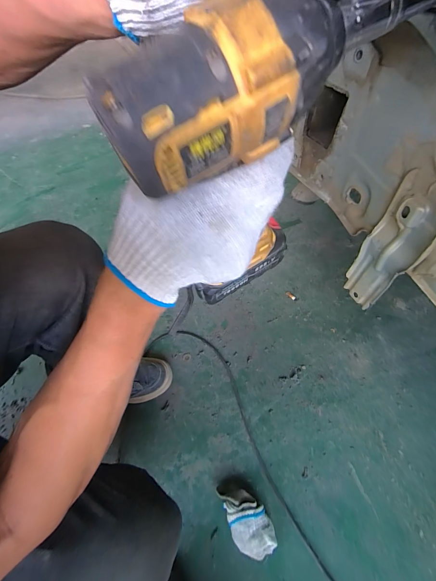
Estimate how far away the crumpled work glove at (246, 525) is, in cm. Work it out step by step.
Endpoints: (237, 489), (261, 561)
Real span ≈ 14.4 cm
Span in pixels = √((261 - 237)² + (561 - 489)²) = 76 px
Focal length ≈ 270 px
Distance from the camera = focal length × real span / span in pixels = 270 × 14.4 / 76 = 51.2 cm
